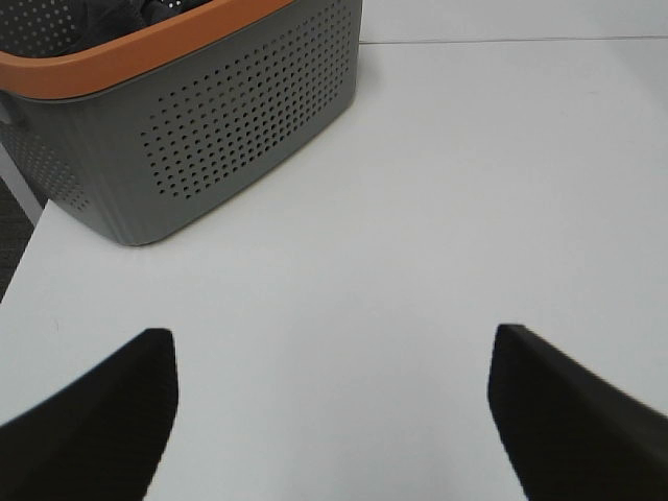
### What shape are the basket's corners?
rounded

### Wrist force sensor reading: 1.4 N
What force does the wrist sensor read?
1.4 N

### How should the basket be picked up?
grip its rim and keep it level

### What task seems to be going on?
perhaps picking items from a basket

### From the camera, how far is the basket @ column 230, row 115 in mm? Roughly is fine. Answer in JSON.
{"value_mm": 439}

